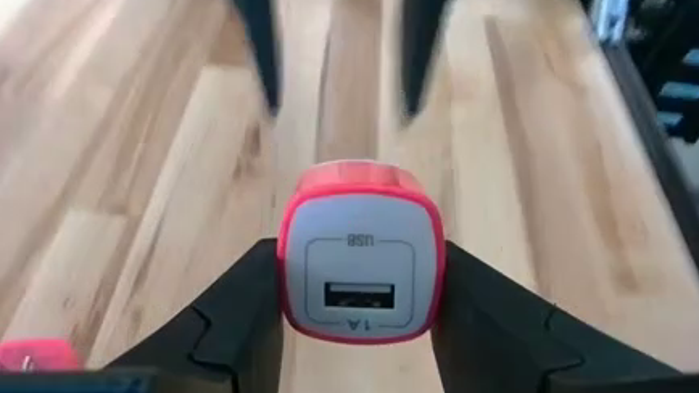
How far the fingers are from the pink USB adapter at (361,253)? -> Estimated at 2.0 cm.
